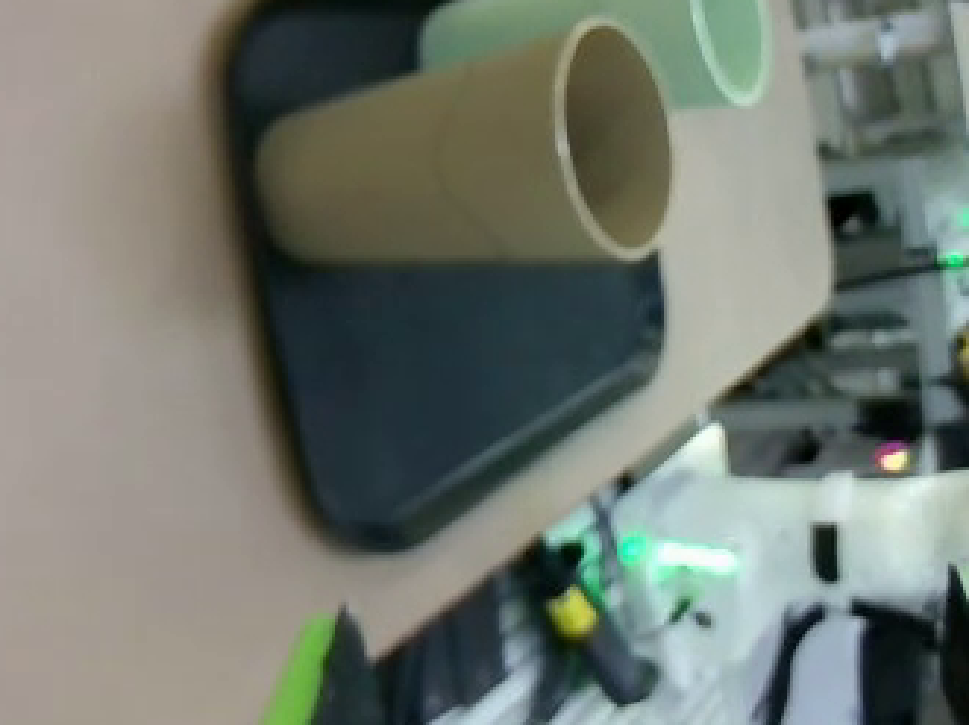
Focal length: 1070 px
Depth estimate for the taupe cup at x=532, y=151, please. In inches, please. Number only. 13.7
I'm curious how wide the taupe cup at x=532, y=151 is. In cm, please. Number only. 7.1
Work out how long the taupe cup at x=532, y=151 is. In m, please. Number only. 0.167
